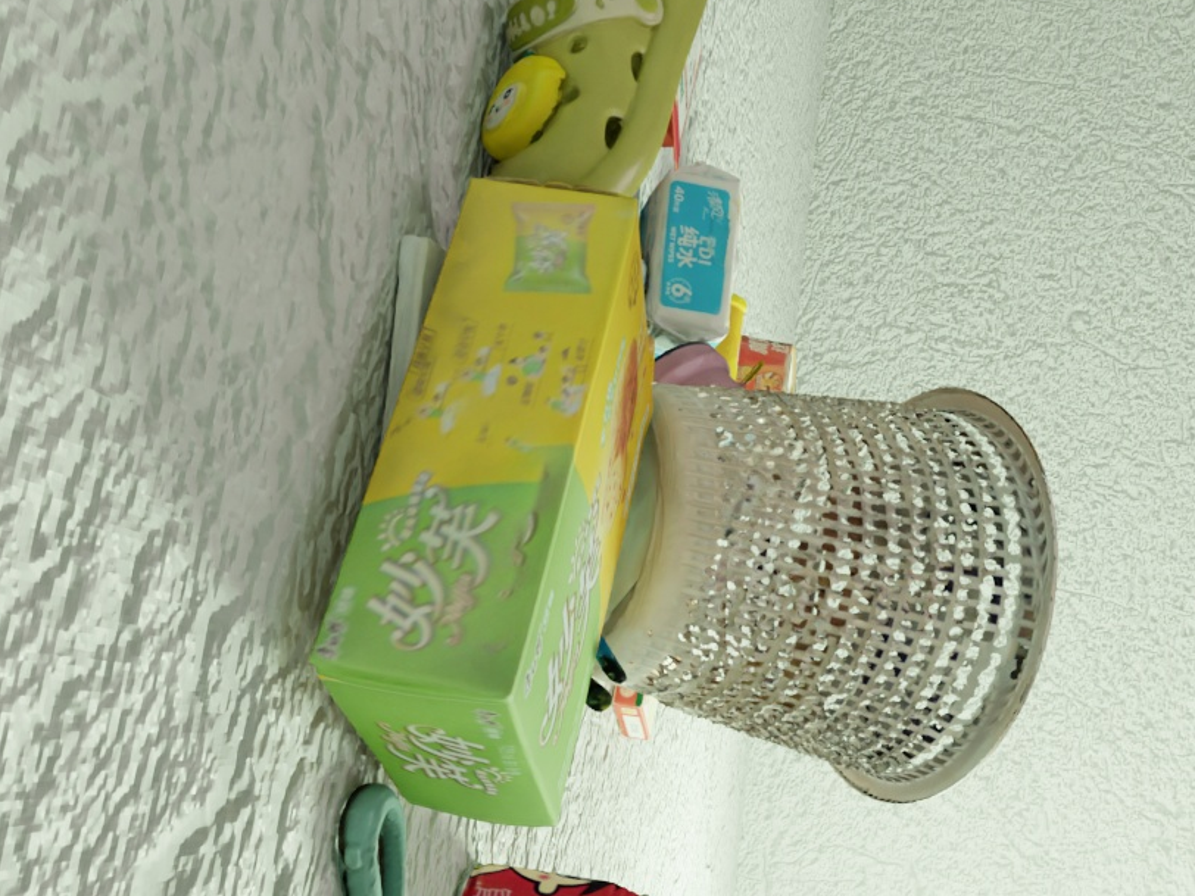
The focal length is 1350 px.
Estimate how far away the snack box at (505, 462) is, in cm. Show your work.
Edges: (562, 188), (419, 805)
Actual size ≈ 24.9 cm
Size in the image = √((562 - 419)² + (805 - 188)²) = 633 px
Depth = focal length × actual size / size in the image = 1350 × 24.9 / 633 = 53.1 cm
